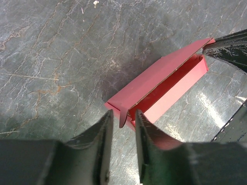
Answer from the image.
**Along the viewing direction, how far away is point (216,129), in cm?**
About 33.2 centimetres

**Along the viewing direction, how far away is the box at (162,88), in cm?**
About 17.1 centimetres

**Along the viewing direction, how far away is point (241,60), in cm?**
About 16.0 centimetres

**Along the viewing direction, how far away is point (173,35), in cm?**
About 26.3 centimetres

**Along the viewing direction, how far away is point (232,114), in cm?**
About 34.2 centimetres

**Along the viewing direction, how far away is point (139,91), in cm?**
About 15.8 centimetres

